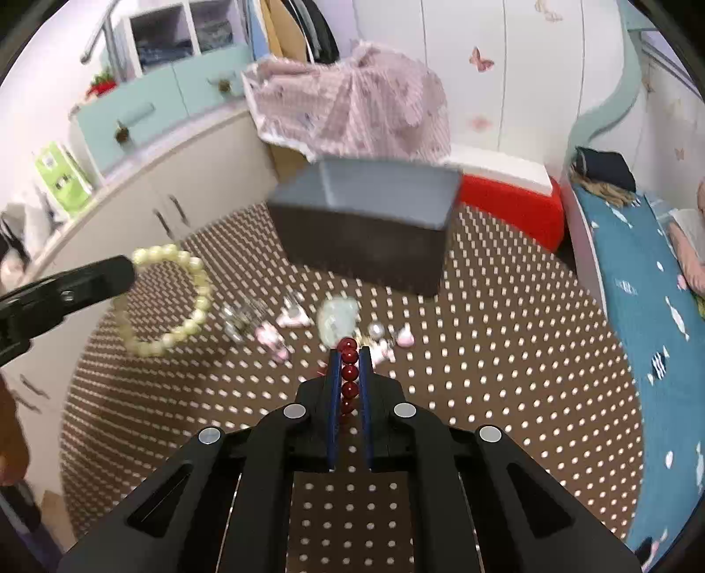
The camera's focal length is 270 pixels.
Input: From this vantage point, how far off is the spot at pixel (x=172, y=161)?
Output: Around 64.5 cm.
Input: Camera-to-spot at pixel (x=443, y=426) range?
Output: Around 7.0 cm.
Input: What depth does the camera see the spot at pixel (x=517, y=226) at?
Output: Around 106.0 cm.
